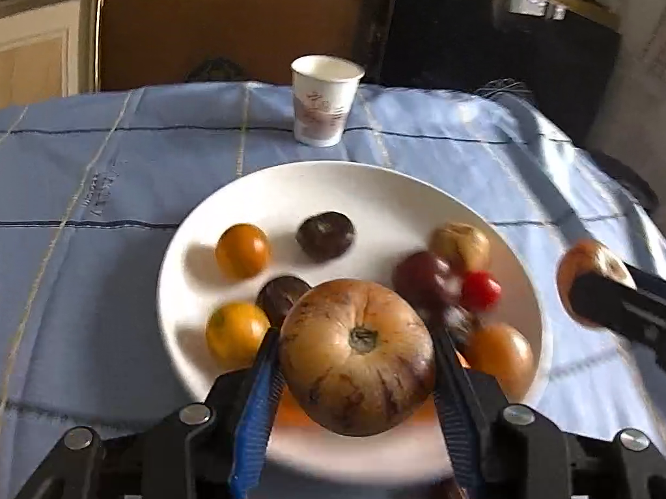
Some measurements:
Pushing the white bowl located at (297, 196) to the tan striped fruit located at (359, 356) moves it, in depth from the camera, closer
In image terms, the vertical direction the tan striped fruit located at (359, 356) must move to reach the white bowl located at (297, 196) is up.
